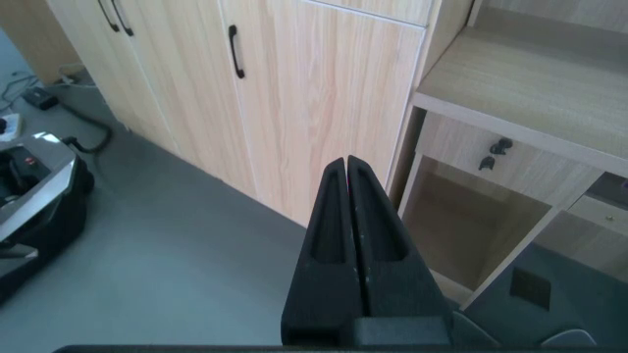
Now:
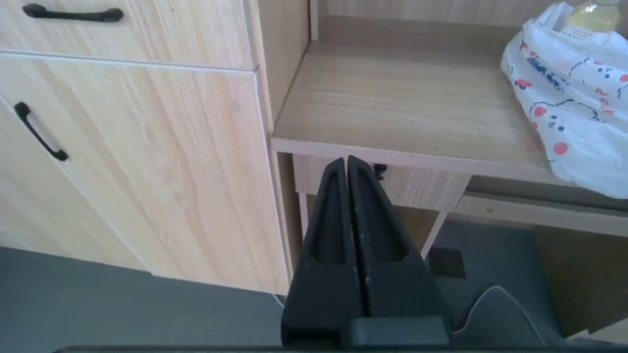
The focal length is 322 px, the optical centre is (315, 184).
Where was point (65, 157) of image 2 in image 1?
[242, 76]
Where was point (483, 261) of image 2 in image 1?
[574, 301]
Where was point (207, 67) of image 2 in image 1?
[387, 17]
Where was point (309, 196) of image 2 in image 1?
[424, 158]
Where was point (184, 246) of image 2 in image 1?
[296, 180]
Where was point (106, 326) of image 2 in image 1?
[214, 228]
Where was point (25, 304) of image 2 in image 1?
[163, 192]
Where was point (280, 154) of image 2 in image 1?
[415, 109]
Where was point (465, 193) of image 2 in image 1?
[587, 193]
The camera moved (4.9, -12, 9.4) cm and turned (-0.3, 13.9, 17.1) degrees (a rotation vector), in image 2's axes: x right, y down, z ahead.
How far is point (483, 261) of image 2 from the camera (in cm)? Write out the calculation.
Match in image 1: (574, 301)
Lens distortion: small
Corrected for the turn = (574, 301) rotated by (0.3, -13.9, -17.1) degrees = (483, 223)
Parallax in y = 223 - 261 = -38 px
Pixels from centre = 223 - 184 = 39 px
Depth = (focal length × move down - pixels from centre × move ahead) / parallax = (322 × (-12) - 39 × 9.4) / (-38) = (-3864 - 366.6) / (-38) = -4230.6 / (-38) = 111.3 cm
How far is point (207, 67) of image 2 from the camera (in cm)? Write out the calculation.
Match in image 1: (387, 17)
Lens distortion: small
Corrected for the turn = (387, 17) rotated by (0.3, -13.9, -17.1) degrees = (257, 14)
Parallax in y = 14 - 67 = -53 px
Pixels from centre = 14 - 184 = -170 px
Depth = (focal length × move down - pixels from centre × move ahead) / parallax = (322 × (-12) - (-170) × 9.4) / (-53) = (-3864 - (-1598)) / (-53) = -2266 / (-53) = 42.8 cm
